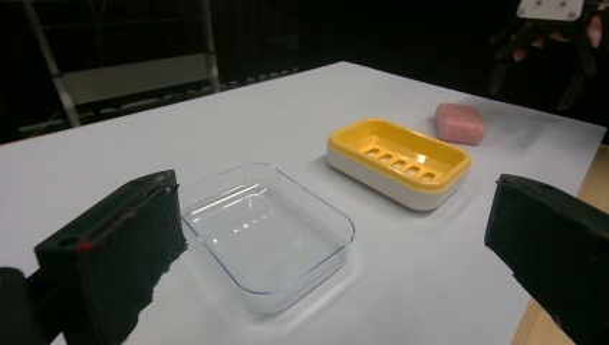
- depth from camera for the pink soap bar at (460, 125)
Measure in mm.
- That's 395 mm.
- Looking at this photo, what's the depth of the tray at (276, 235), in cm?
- About 25.8 cm from the camera.
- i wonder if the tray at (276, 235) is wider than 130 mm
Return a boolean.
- false
